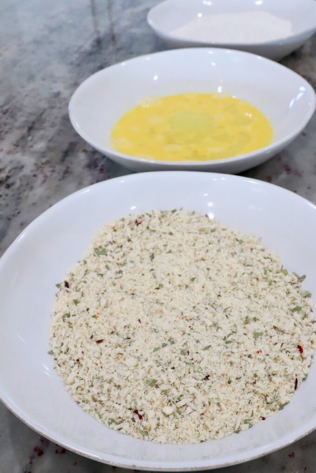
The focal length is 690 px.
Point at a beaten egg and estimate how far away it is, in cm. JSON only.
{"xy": [192, 128], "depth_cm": 54.6}
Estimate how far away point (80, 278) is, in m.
0.451
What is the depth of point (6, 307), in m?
0.426
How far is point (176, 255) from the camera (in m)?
0.459
